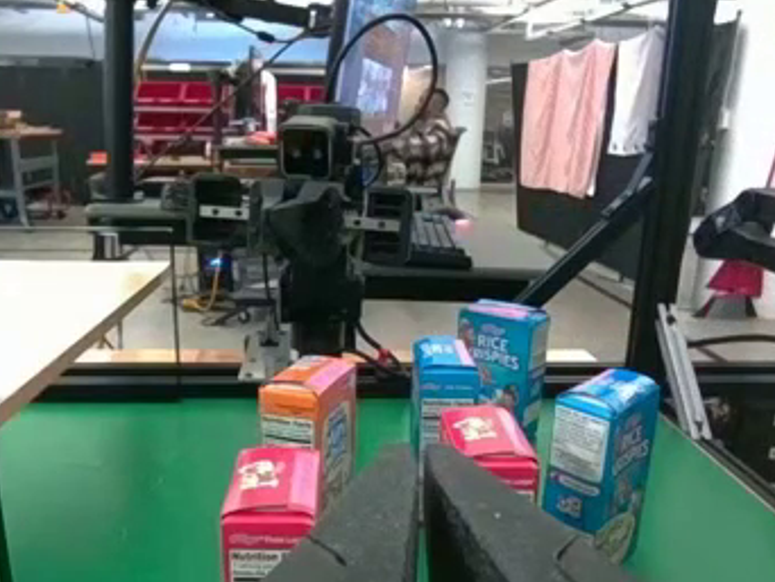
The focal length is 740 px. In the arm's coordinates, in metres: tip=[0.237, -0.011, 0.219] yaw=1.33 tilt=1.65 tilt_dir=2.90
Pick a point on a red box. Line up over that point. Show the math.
Red box: pixel (479, 429)
Going straight down, the gripper lands: below the picture
Error right in the picture ≈ 0.059 m
Error up in the picture ≈ 0.272 m
Picture right, in the arm's axes = (cos(yaw), sin(yaw)) = (cos(1.33), sin(1.33)) = (0.238, 0.971)
Picture up, in the arm's axes = (-sin(yaw), cos(yaw)) = (-0.971, 0.238)
Move = error right × picture right + error up × picture up = 0.059 × (0.238, 0.971) + 0.272 × (-0.971, 0.238) = (-0.250, 0.122) m
New position = tip + move = (0.237, -0.011) + (-0.250, 0.122) = (-0.013, 0.111) m
Length of the move = √((-0.250)² + 0.122²) = 0.278 m
Already lined up (within 0.02 m)? 0.278 ≥ 0.02, so no
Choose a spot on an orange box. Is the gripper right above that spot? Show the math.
Orange box: pixel (309, 397)
Going straight down, the gripper lands: below the picture
Error right in the picture ≈ -0.032 m
Error up in the picture ≈ 0.258 m
Picture right, in the arm's axes = (cos(yaw), sin(yaw)) = (cos(1.33), sin(1.33)) = (0.238, 0.971)
Picture up, in the arm's axes = (-sin(yaw), cos(yaw)) = (-0.971, 0.238)
Move = error right × picture right + error up × picture up = -0.032 × (0.238, 0.971) + 0.258 × (-0.971, 0.238) = (-0.258, 0.030) m
New position = tip + move = (0.237, -0.011) + (-0.258, 0.030) = (-0.021, 0.019) m
Length of the move = √((-0.258)² + 0.030²) = 0.260 m
Lined up (within 0.02 m)? 0.260 ≥ 0.02, so no
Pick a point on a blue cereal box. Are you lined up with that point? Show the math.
Blue cereal box: pixel (606, 415)
Going straight down, the gripper lands: below the picture
Error right in the picture ≈ 0.141 m
Error up in the picture ≈ 0.308 m
Picture right, in the arm's axes = (cos(yaw), sin(yaw)) = (cos(1.33), sin(1.33)) = (0.238, 0.971)
Picture up, in the arm's axes = (-sin(yaw), cos(yaw)) = (-0.971, 0.238)
Move = error right × picture right + error up × picture up = 0.141 × (0.238, 0.971) + 0.308 × (-0.971, 0.238) = (-0.266, 0.210) m
New position = tip + move = (0.237, -0.011) + (-0.266, 0.210) = (-0.029, 0.199) m
Length of the move = √((-0.266)² + 0.210²) = 0.339 m
Lined up (within 0.02 m)? 0.339 ≥ 0.02, so no
